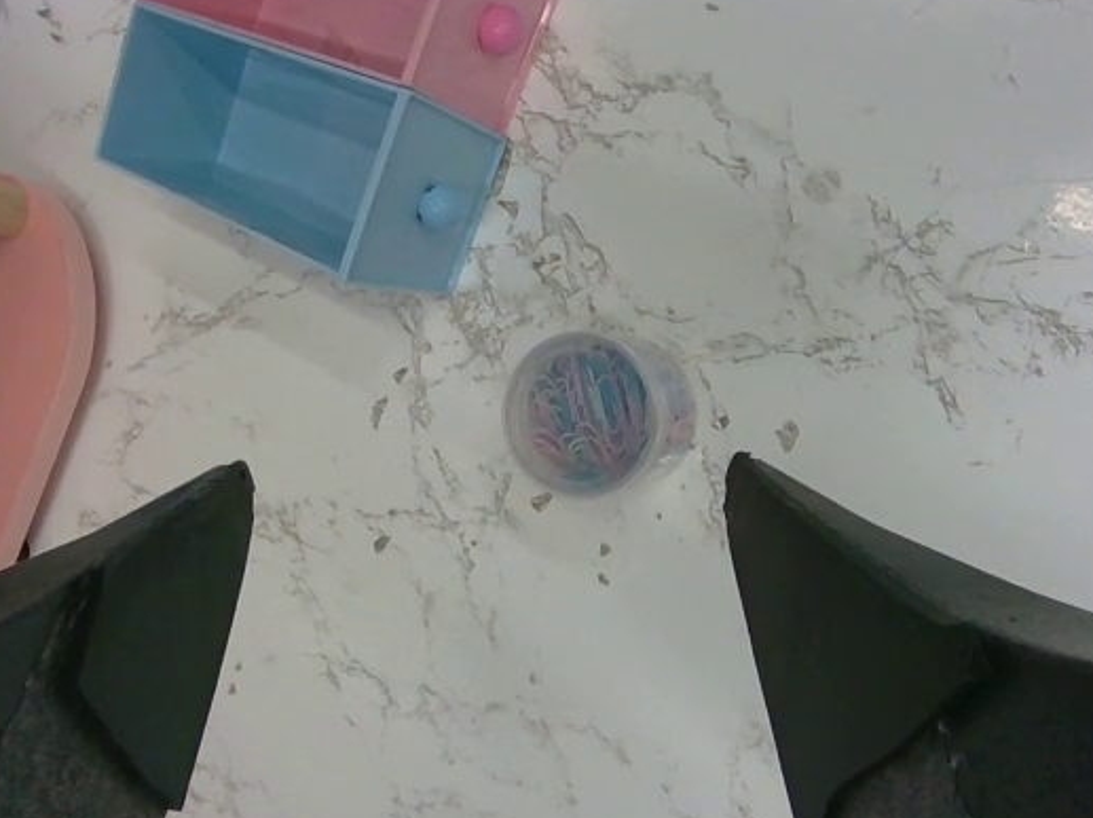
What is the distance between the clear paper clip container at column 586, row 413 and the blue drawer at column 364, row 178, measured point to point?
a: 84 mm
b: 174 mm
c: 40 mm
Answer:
b
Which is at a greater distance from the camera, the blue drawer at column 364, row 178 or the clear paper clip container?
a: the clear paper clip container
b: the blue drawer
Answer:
b
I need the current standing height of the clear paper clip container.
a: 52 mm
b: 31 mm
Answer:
a
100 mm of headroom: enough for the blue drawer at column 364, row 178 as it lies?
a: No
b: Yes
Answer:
b
